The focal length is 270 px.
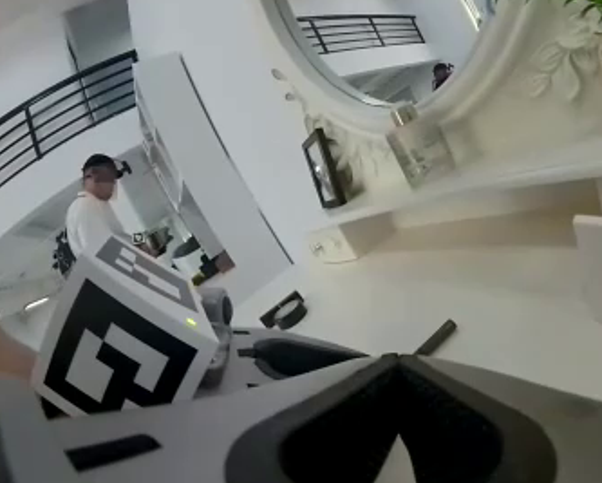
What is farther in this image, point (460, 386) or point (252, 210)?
point (252, 210)

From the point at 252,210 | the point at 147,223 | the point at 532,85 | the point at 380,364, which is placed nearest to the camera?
the point at 380,364

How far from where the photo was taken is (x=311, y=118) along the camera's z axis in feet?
1.77

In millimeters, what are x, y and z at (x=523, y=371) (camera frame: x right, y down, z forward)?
(128, 85, 120)

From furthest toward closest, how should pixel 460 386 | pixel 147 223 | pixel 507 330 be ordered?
pixel 147 223 > pixel 507 330 > pixel 460 386

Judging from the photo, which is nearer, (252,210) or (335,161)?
(335,161)

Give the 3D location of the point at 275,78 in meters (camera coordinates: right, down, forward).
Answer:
(-0.074, -0.353, 0.567)

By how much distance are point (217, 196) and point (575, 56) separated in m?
1.46

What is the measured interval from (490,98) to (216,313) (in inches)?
13.12

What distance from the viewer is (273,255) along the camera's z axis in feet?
5.05

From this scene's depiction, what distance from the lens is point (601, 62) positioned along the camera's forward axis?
112 mm

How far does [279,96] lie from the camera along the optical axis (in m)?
0.60

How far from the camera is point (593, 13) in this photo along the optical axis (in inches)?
3.68

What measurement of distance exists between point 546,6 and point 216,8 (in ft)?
3.24

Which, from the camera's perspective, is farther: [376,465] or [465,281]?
[465,281]

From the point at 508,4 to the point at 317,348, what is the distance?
0.35 metres

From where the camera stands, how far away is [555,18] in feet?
0.42

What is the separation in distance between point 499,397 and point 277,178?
3.309 feet

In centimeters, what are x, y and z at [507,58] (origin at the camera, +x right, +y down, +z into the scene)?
(19.1, -18.8, 18.4)

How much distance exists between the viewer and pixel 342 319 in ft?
1.11

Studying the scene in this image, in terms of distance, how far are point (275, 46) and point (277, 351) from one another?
0.56 m

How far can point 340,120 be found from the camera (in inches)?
18.19

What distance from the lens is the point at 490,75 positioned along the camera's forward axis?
20.9 cm
